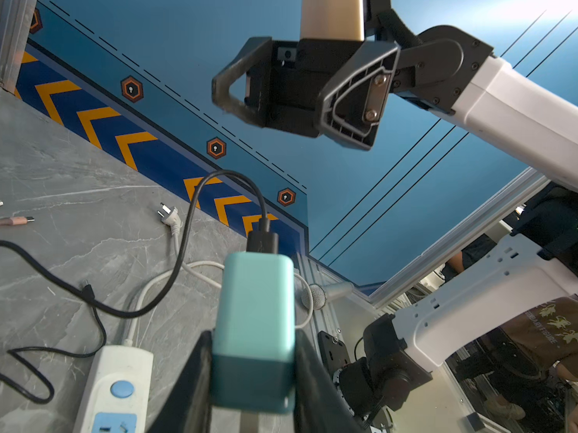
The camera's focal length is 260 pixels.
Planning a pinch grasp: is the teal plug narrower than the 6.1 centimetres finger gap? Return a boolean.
True
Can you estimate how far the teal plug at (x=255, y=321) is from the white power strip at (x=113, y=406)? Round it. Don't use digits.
Twenty-two centimetres
